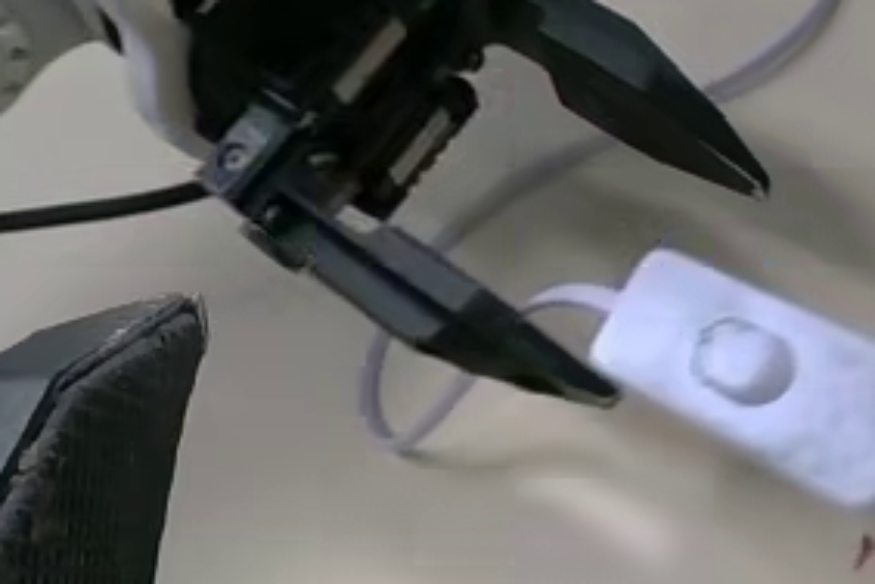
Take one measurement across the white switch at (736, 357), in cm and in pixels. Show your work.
Physical size ~ 1.7 cm
Opposite edges: (697, 338), (788, 384)
Size in pixels = sqrt((788 - 697)**2 + (384 - 338)**2) = 102 px
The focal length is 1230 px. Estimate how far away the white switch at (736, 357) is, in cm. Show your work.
Depth = focal length * physical size / size in pixels = 1230 * 1.7 / 102 = 20.5 cm
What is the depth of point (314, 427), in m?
0.323
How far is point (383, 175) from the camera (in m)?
0.277
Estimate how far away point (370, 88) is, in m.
0.262
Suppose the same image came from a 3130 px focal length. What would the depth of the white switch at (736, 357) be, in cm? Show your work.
Depth = focal length * physical size / size in pixels = 3130 * 1.7 / 102 = 52.2 cm
